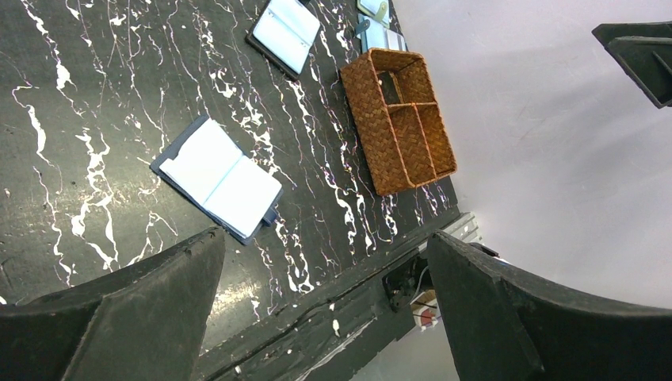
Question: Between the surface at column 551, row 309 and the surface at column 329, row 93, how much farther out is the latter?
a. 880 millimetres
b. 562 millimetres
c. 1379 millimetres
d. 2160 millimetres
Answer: b

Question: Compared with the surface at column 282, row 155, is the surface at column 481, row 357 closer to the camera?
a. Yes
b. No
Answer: a

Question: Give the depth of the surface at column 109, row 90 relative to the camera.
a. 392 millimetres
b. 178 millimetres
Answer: a

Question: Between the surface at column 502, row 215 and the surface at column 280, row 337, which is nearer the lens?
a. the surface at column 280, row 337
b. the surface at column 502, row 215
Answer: a

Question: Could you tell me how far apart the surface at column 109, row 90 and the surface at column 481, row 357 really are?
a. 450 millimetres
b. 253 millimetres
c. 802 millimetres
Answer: a

